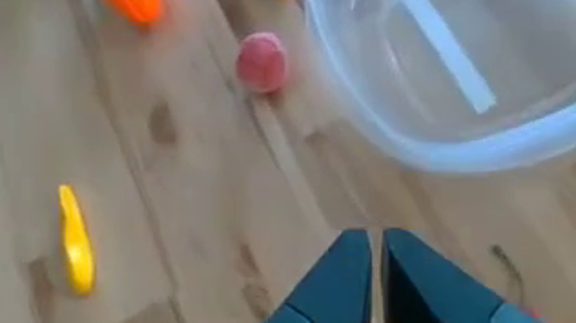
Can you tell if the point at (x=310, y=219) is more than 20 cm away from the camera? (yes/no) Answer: Yes
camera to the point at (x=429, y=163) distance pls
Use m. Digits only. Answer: 0.272
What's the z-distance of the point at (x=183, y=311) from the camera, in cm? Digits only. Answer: 34.3
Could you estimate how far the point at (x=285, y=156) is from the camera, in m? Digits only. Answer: 0.355
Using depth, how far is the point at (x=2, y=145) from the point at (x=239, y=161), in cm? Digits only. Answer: 18.7
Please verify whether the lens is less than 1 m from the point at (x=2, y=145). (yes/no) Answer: Yes
